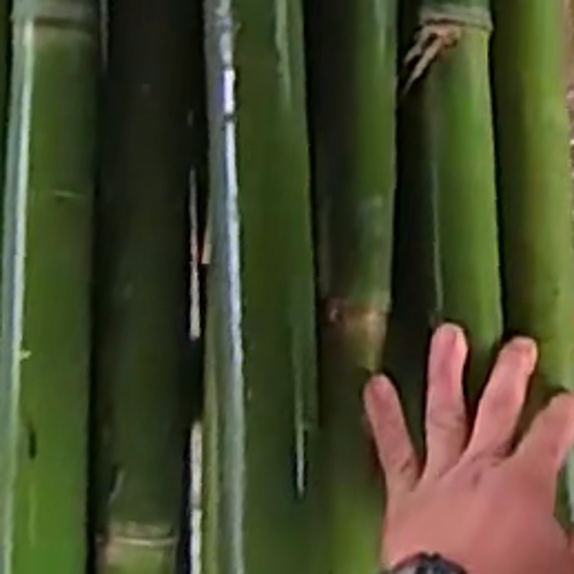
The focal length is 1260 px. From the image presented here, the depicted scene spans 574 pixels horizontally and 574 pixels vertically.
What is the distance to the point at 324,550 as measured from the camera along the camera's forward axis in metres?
0.650

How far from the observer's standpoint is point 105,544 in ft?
2.235

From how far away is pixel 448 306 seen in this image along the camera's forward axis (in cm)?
68.1

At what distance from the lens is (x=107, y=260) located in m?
0.683

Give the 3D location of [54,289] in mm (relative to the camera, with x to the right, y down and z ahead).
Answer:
(-121, 0, 673)

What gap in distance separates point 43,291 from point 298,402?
146mm

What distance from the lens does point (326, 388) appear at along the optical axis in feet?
2.152

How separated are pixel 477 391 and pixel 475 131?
14.1 cm

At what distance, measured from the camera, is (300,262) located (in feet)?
2.138

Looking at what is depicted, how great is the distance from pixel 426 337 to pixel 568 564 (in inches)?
5.43

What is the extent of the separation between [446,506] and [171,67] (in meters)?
0.273

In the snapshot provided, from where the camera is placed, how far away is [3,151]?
2.258ft

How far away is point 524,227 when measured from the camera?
689mm

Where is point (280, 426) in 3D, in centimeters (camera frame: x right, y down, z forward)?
(-0.3, 6.9, 64.2)

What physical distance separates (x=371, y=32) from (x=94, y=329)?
217 mm

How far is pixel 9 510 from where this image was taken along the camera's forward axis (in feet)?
2.212

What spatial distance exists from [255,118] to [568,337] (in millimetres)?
211

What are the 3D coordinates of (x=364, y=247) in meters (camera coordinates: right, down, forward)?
(0.041, -0.021, 0.671)
